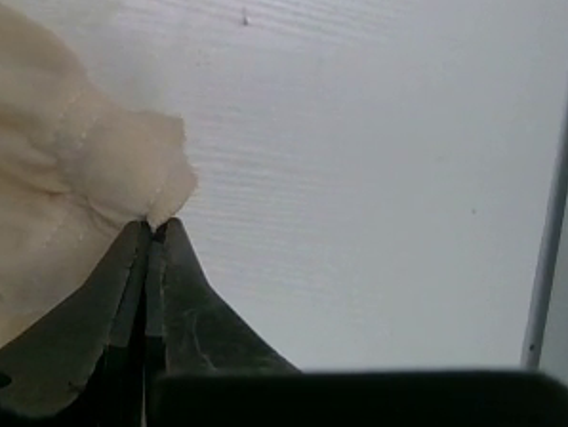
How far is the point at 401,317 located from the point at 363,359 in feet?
0.094

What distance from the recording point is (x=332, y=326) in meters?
0.387

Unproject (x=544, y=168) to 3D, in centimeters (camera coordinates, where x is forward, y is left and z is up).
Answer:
(41.6, -13.5, 2.5)

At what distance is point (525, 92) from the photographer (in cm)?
40.7

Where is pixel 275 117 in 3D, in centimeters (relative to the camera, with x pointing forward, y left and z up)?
(36.3, 0.5, 4.6)

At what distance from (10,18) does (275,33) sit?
0.413 ft

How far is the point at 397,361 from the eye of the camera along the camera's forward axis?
0.401 m

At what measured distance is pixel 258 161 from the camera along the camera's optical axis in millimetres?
363

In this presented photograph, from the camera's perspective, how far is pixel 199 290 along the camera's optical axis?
0.343ft

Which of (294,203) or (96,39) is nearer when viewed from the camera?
(96,39)

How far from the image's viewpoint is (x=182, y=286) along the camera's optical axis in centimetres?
10.6

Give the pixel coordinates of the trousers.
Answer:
(124, 162)

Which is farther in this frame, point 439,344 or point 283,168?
point 439,344

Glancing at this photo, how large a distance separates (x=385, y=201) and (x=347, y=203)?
0.020 meters

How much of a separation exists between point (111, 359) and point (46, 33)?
249mm

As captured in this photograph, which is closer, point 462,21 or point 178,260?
point 178,260

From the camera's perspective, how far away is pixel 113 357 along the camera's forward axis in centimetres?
8.2

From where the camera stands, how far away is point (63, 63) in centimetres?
29.8
